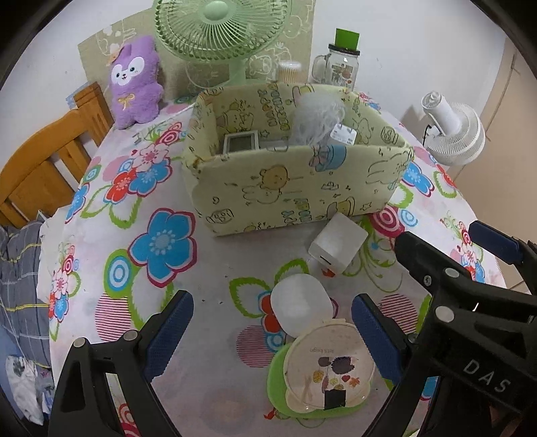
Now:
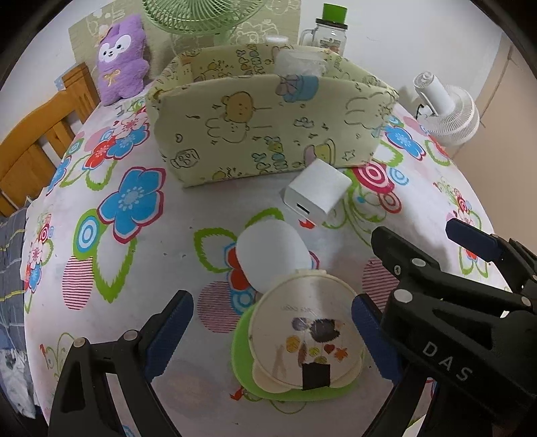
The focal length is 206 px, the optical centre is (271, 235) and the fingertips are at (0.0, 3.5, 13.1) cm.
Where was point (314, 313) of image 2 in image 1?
[335, 353]
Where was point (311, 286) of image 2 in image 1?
[334, 332]
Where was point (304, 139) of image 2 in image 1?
[328, 198]
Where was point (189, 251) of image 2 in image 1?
[225, 298]
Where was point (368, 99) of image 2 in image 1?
[388, 161]
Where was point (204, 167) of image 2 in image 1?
[237, 222]
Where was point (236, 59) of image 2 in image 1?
[258, 99]
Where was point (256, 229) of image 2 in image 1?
[287, 283]
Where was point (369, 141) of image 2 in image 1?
[385, 193]
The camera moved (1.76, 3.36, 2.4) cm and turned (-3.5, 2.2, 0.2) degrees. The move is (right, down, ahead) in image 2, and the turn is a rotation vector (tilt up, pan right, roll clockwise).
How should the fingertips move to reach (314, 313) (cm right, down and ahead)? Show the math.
Match in image 1: (335, 353)
Lens distortion: too large to triangulate
Depth ≈ 11.3 cm
Right of the camera ≈ 2.5 cm
Down from the camera ≈ 4.6 cm
From the fingertips = (right, down, depth) - fingertips = (2.5, 4.6, 11.3) - (0.0, 3.5, 13.1) = (2.5, 1.1, -1.8) cm
Between the fingers? maybe
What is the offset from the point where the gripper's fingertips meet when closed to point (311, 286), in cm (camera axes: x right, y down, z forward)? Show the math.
Match in image 1: (334, 332)
Lens distortion: too large to triangulate
Depth ≈ 11.8 cm
Right of the camera = (x - centre x) · depth / focal length = (311 - 271) · 11.8 / 206 = 2.3 cm
Down from the camera = (y - centre y) · depth / focal length = (286 - 235) · 11.8 / 206 = 2.9 cm
From the fingertips = (right, down, depth) - fingertips = (2.3, 2.9, 11.8) - (0.0, 3.5, 13.1) = (2.3, -0.6, -1.3) cm
Between the fingers? maybe
